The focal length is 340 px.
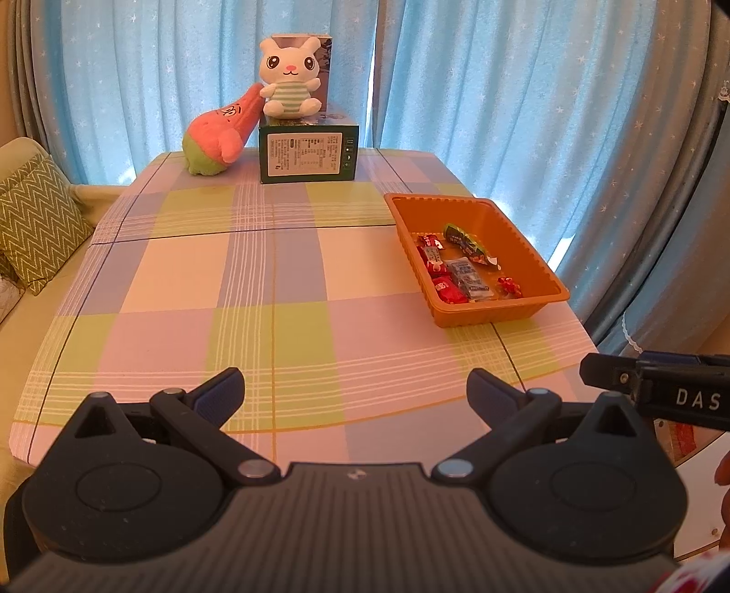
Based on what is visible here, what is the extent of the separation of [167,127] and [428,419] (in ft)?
3.827

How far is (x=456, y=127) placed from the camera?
92.6 cm

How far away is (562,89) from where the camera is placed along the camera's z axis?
77.6 cm

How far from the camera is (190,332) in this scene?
38.7cm

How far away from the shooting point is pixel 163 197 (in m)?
0.615

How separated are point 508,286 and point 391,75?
68.7 centimetres

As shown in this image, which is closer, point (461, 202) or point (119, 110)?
point (461, 202)

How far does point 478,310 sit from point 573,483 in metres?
0.345

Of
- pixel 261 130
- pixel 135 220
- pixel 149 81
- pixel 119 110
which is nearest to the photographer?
pixel 135 220

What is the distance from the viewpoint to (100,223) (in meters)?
0.532

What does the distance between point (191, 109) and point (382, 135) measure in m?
0.613

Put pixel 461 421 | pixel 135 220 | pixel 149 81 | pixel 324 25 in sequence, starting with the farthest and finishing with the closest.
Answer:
1. pixel 149 81
2. pixel 324 25
3. pixel 135 220
4. pixel 461 421

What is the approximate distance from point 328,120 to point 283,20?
444mm

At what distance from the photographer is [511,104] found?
82.8cm

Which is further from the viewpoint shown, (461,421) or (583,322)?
(583,322)

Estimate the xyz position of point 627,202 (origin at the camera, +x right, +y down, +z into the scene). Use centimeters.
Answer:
(103.1, -32.8, 96.3)

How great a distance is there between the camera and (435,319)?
431mm

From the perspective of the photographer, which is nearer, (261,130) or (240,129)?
(261,130)

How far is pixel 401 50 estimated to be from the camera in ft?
2.572

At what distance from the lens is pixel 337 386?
361 millimetres

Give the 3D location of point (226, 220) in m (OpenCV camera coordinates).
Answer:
(-0.232, -0.122, 0.571)

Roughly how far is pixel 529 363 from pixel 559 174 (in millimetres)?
841

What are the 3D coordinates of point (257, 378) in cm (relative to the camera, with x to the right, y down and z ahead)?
(-10.8, 9.9, 35.5)
